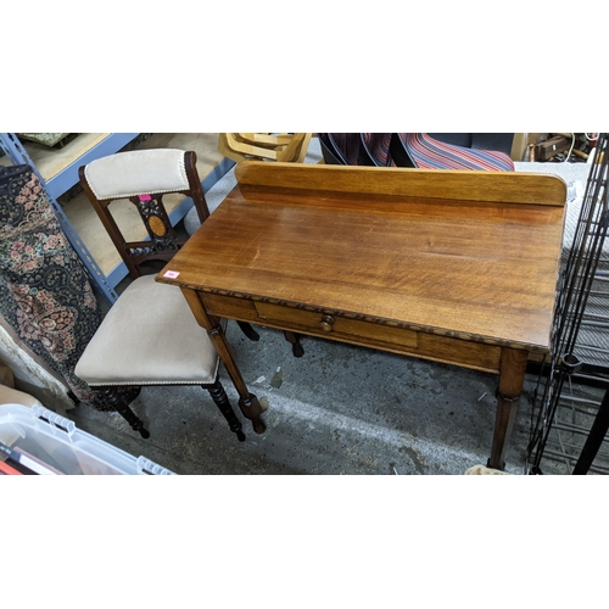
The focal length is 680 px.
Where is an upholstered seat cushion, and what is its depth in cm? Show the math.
Position in the image: (149, 341)
Edges: (85, 348), (206, 335)
Size in the image = sqrt((206 - 85)^2 + (348 - 335)^2) = 122 px
Physical size: about 41.3 cm
Distance from the camera = focal length * physical size / size in the image = 680 * 41.3 / 122 = 230.2 cm
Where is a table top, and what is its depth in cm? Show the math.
Position in the image: (387, 246)
Edges: (194, 235), (556, 261)
Size in the image = sqrt((556 - 194)^2 + (261 - 235)^2) = 363 px
Physical size: about 99.8 cm
Distance from the camera = focal length * physical size / size in the image = 680 * 99.8 / 363 = 187.0 cm
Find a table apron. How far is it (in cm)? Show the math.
Position in the image: (357, 331)
Edges: (201, 300), (498, 361)
Size in the image = sqrt((498 - 201)^2 + (361 - 300)^2) = 303 px
Physical size: about 82.2 cm
Distance from the camera = focal length * physical size / size in the image = 680 * 82.2 / 303 = 184.5 cm
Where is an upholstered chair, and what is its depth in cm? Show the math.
Position in the image: (146, 302)
Edges: (137, 151), (149, 434)
Size in the image = sqrt((149 - 137)^2 + (434 - 151)^2) = 283 px
Physical size: about 96.4 cm
Distance from the camera = focal length * physical size / size in the image = 680 * 96.4 / 283 = 231.6 cm
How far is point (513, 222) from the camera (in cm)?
183.8
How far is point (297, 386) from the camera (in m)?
2.760
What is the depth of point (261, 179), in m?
2.176
